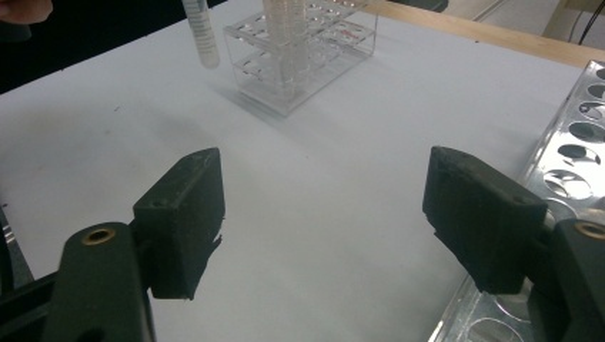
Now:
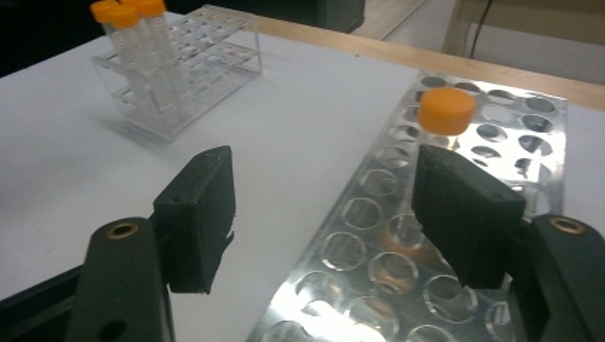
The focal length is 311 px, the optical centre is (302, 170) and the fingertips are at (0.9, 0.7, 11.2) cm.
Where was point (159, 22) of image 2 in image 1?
out of view
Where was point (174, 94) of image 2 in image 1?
[296, 69]
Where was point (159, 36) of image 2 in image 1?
[295, 8]
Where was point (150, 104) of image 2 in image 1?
[274, 77]
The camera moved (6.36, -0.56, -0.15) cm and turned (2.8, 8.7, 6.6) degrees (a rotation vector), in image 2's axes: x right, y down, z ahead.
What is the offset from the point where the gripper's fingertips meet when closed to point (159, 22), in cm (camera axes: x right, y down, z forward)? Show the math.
Same point in image 1: out of view, so can't triangulate
Depth by eye ~ 26.3 cm
Right of the camera ~ -12.2 cm
Down from the camera ~ -12.7 cm
From the fingertips = (right, down, depth) - fingertips = (-12.2, -12.7, 26.3) - (0.9, 0.7, 11.2) = (-13.1, -13.4, 15.1) cm
Is that point where the fingertips would close? no
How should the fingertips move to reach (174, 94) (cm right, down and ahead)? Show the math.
Same point in image 1: (296, 69)
Lens distortion: small
With the camera's turn undone = (296, 69) rotated by (-2.8, -8.7, -6.6) degrees = (238, 88)
Parallax in x = 238 - 174 = 64 px
Pixels from centre = 238 - 302 = -64 px
Depth = (focal length * move right - pixels from centre * move ahead) / parallax = (311 * 6.36 - (-64) * (-0.15)) / 64 = (1977.96 - 9.6) / 64 = 1968.36 / 64 = 30.8 cm
Right of the camera = (x - centre x) * depth / focal length = (174 - 302) * 30.8 / 311 = -12.7 cm
Down from the camera = (y - centre y) * depth / focal length = (94 - 170) * 30.8 / 311 = -7.5 cm
From the fingertips = (right, down, depth) - fingertips = (-12.7, -7.5, 30.8) - (0.9, 0.7, 11.2) = (-13.6, -8.2, 19.6) cm
Is that point where the fingertips would close? no
